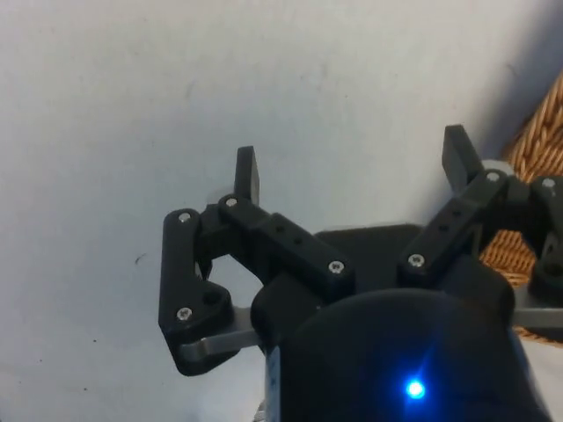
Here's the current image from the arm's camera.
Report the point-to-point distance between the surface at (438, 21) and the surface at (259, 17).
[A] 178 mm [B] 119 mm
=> [B] 119 mm
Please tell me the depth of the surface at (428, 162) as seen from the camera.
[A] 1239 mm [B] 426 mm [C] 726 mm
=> [B] 426 mm
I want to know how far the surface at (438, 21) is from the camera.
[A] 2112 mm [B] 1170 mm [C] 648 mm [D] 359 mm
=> [D] 359 mm
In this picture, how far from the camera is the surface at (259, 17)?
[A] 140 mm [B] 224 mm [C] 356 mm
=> [C] 356 mm
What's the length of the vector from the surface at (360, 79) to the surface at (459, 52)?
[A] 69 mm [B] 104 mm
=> [A] 69 mm
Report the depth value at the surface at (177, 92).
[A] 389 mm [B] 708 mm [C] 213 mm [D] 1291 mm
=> [A] 389 mm
